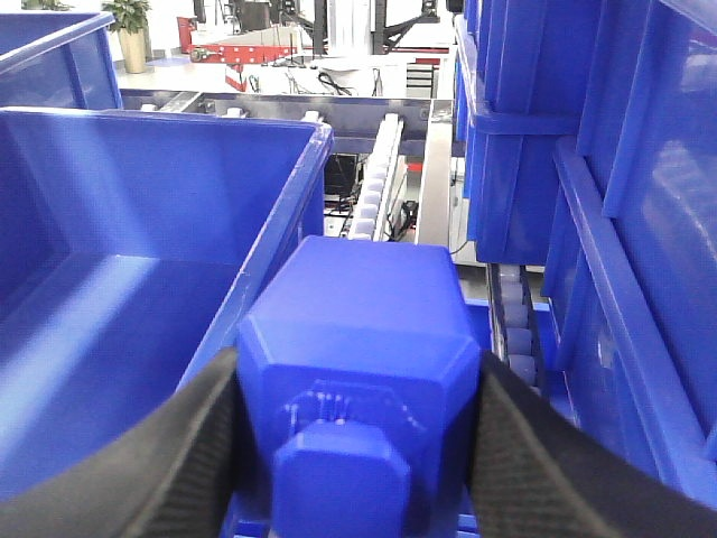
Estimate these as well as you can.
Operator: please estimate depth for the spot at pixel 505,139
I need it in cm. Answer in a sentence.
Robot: The spot at pixel 505,139 has a depth from the camera of 51.7 cm.
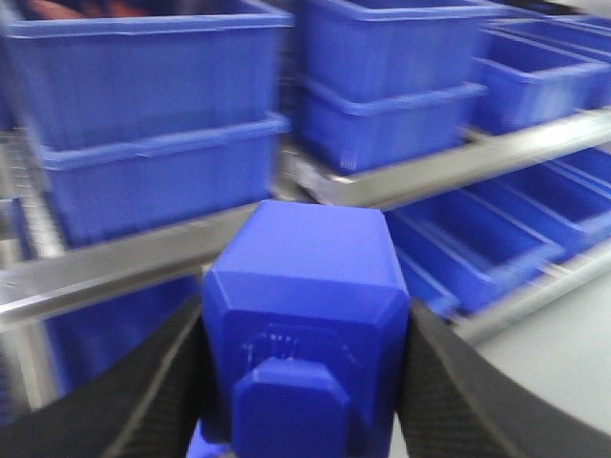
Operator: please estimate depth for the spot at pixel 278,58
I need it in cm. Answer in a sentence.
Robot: The spot at pixel 278,58 has a depth from the camera of 76.0 cm.
